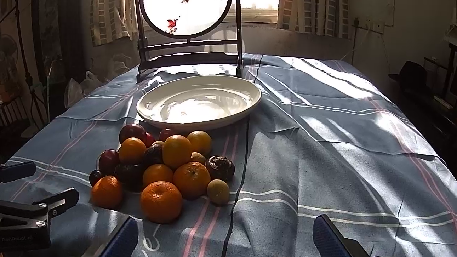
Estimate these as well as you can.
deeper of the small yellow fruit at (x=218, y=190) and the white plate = white plate
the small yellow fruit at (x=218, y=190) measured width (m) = 0.025
